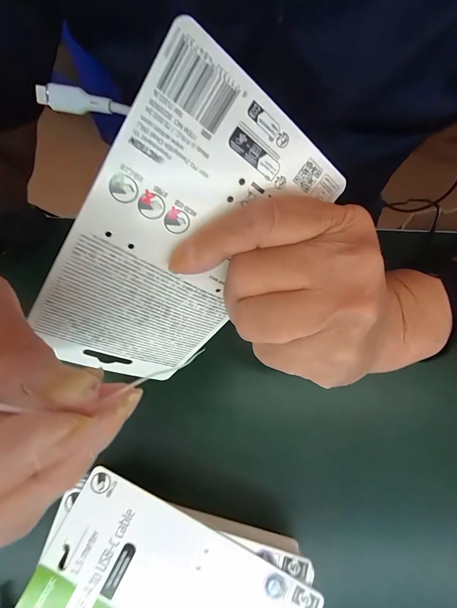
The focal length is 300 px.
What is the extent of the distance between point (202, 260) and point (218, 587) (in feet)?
0.72

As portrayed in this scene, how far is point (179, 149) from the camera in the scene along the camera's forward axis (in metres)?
0.12

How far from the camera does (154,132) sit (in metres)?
0.12

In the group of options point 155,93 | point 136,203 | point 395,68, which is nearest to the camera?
point 155,93

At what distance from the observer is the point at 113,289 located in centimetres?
15.6

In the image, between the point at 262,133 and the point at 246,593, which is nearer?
the point at 262,133

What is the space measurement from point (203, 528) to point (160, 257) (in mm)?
191

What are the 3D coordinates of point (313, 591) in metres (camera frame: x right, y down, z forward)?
(0.057, 0.193, 0.200)

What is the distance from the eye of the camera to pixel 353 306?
0.13 m

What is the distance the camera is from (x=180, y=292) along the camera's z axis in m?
0.17

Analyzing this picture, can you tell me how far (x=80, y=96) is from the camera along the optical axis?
0.464 feet

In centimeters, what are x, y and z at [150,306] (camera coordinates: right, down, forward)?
(-4.4, 0.1, 16.8)

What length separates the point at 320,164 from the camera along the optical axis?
14.0 centimetres

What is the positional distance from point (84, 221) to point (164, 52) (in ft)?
0.23

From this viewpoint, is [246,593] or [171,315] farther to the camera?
[246,593]

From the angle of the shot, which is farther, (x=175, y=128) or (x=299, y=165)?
(x=299, y=165)

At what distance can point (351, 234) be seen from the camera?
0.430 feet

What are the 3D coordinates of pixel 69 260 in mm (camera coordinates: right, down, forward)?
(-75, -21, 141)

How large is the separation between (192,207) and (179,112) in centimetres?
3.7

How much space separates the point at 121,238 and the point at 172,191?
3.3 centimetres

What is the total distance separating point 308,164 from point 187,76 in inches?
2.48

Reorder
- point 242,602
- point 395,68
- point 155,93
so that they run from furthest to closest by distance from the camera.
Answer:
point 242,602 > point 395,68 > point 155,93

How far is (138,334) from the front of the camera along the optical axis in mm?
181
